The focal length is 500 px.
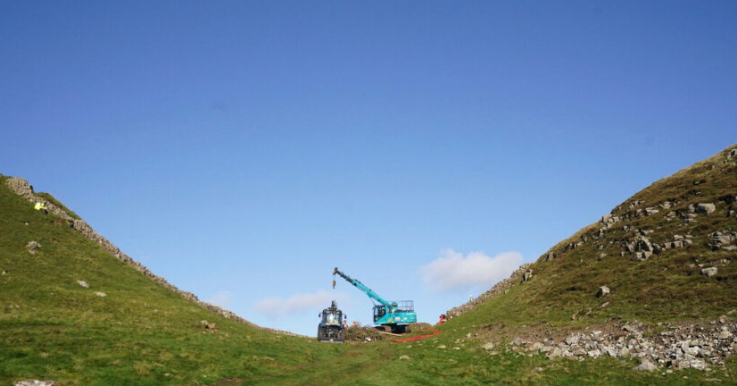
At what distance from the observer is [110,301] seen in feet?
186

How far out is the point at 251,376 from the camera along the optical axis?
37.7 metres

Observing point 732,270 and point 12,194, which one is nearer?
point 732,270

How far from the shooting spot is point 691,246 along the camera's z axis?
62510 mm

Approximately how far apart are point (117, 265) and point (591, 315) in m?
64.3

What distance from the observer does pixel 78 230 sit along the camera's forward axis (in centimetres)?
7893

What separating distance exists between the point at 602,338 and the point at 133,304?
50501mm

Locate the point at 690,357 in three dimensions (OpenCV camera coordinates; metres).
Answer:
(22.90, 11.71, 36.10)

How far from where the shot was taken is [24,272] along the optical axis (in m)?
56.5

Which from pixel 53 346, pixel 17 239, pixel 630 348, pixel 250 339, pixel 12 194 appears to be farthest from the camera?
pixel 12 194

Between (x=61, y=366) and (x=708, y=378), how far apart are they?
41.0 meters

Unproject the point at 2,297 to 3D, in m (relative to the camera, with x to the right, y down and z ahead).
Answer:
(-35.52, 10.07, 48.53)

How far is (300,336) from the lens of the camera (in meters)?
76.2

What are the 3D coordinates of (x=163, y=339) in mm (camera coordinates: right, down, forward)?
(-18095, 12957, 44357)

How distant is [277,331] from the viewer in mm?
77270

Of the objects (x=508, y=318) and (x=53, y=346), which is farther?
(x=508, y=318)

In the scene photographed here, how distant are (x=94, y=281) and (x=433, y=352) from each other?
140 ft

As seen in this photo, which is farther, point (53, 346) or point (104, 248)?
point (104, 248)

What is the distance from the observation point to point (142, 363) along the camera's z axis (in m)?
34.8

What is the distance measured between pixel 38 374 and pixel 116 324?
17.8 metres

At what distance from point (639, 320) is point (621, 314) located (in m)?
4.24

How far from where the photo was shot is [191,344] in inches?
1746

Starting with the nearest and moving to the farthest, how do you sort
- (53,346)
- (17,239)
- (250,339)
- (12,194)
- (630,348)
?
1. (53,346)
2. (630,348)
3. (250,339)
4. (17,239)
5. (12,194)
